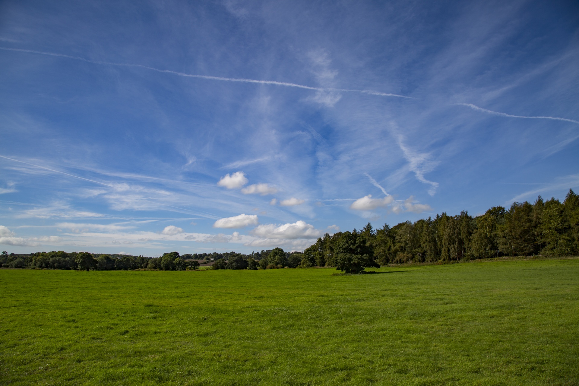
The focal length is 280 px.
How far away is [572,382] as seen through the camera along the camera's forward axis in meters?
8.14

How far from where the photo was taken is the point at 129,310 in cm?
1977

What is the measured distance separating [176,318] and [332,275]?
47.8 metres

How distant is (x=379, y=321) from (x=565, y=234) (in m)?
91.2

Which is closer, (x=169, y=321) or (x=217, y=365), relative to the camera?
(x=217, y=365)

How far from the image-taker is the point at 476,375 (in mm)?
8883

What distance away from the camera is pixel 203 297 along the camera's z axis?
89.3 feet

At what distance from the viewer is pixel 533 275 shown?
127 ft

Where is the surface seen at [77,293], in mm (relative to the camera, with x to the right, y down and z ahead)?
(-22755, 10755, 30312)

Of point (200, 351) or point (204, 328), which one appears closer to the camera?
point (200, 351)

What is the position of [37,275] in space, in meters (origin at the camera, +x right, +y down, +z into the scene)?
(-54.85, 17.98, 61.59)

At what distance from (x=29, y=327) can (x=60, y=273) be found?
7800 centimetres

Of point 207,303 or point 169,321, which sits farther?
point 207,303

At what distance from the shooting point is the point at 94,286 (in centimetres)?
3841

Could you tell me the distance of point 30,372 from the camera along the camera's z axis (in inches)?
375

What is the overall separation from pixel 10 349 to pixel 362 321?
16.4 metres

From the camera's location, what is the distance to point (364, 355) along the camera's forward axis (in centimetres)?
1087

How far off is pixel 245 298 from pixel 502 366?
67.7 ft

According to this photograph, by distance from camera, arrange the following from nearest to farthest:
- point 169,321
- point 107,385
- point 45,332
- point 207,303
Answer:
1. point 107,385
2. point 45,332
3. point 169,321
4. point 207,303

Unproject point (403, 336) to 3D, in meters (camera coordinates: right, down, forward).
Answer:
(5.29, 6.71, 13.17)

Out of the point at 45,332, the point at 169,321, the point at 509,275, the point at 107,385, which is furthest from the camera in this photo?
the point at 509,275

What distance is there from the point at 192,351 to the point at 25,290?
1285 inches

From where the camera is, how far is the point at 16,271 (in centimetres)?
7869
